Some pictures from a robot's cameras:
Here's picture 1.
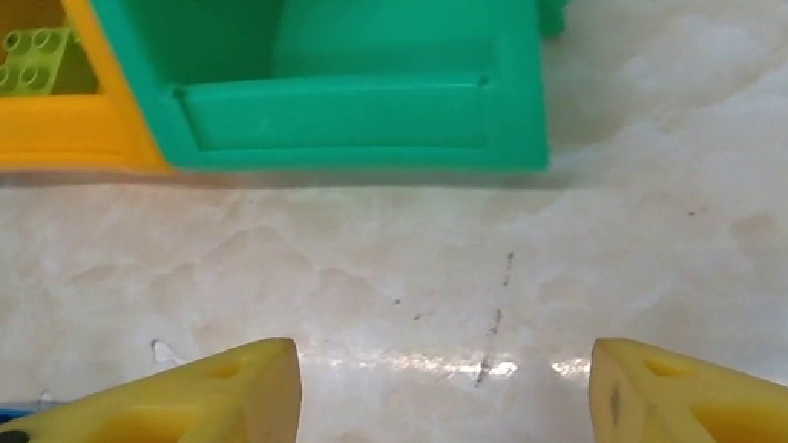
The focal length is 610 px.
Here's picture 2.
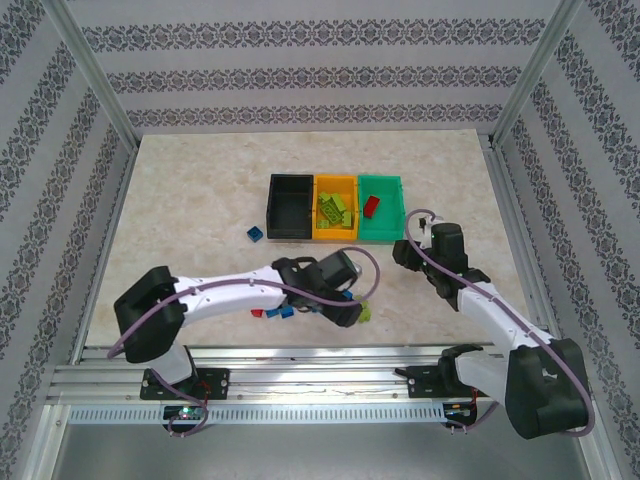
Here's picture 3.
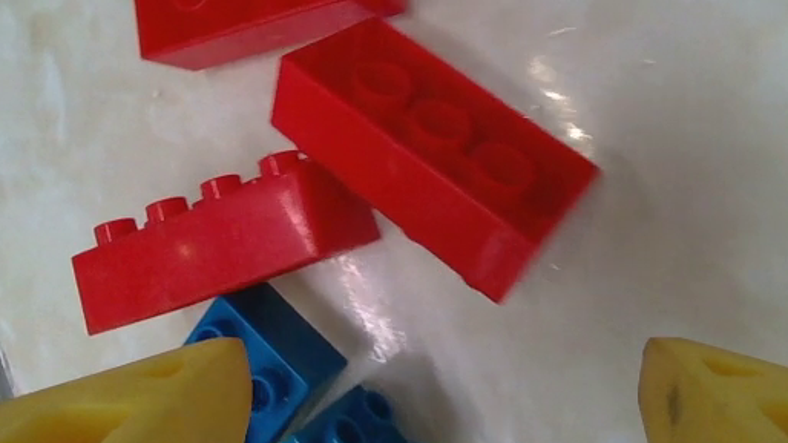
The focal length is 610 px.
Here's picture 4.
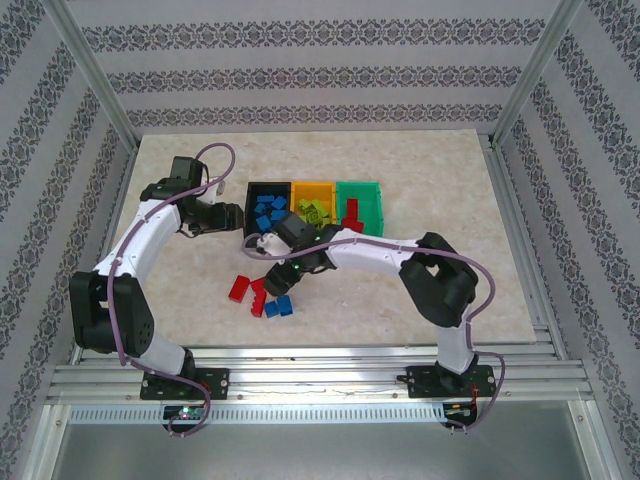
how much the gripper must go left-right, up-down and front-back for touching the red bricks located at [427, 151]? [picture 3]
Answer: left: 0.3 cm, then up: 2.0 cm, then forward: 3.5 cm
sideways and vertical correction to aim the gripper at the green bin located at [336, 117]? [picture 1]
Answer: left: 2.9 cm, then up: 0.6 cm
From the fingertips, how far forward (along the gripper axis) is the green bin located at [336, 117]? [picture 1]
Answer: 8.4 cm
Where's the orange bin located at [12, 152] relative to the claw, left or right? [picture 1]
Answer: left
